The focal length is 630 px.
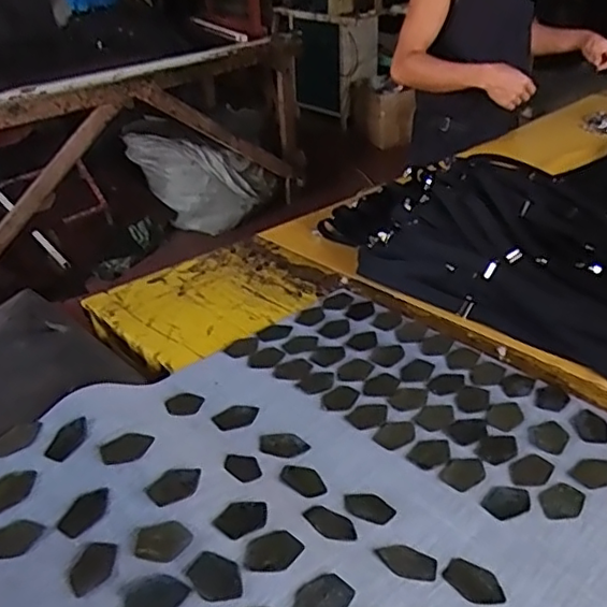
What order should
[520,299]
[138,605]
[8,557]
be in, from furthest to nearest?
[520,299]
[8,557]
[138,605]

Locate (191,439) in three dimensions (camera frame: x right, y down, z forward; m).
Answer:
(-0.124, 0.152, 0.703)

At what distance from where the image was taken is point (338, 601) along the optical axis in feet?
1.746

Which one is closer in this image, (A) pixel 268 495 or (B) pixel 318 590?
(B) pixel 318 590

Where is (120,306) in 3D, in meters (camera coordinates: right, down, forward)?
(-0.289, 0.005, 1.004)

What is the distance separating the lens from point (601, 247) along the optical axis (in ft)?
3.354

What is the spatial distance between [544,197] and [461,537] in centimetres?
67.8

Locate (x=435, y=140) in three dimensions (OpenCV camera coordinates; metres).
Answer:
(0.367, -0.453, 1.767)

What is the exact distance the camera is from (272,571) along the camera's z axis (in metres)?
0.549

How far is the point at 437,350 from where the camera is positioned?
2.940 ft

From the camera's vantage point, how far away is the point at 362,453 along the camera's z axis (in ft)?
2.365

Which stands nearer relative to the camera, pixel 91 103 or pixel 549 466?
pixel 549 466

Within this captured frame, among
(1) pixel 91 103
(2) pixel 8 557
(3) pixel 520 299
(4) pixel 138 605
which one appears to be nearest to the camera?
(4) pixel 138 605

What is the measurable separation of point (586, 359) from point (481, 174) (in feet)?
1.261

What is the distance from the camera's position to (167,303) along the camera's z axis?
1.023 meters

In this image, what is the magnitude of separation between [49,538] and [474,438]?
0.471 metres

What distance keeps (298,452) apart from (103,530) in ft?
0.731

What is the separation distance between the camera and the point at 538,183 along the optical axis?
44.35 inches

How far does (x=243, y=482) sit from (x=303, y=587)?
0.464ft

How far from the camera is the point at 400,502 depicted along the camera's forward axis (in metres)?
0.660

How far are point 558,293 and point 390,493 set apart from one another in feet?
1.553

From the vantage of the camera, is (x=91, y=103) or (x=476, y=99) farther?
(x=91, y=103)

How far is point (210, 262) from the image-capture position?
45.19 inches
